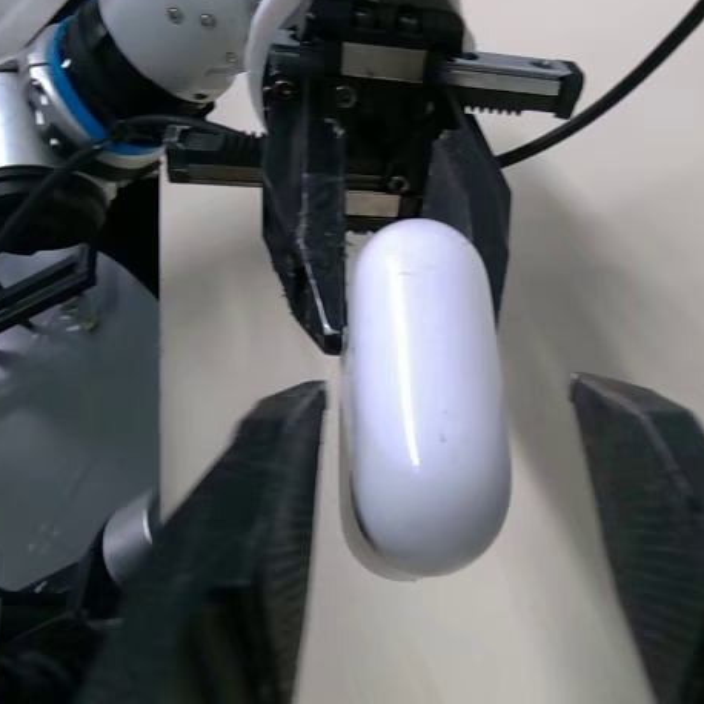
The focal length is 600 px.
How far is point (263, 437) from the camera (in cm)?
7.3
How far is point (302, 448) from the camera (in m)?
0.07
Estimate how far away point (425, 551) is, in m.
0.08
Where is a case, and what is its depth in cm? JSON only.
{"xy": [426, 397], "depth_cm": 7.7}
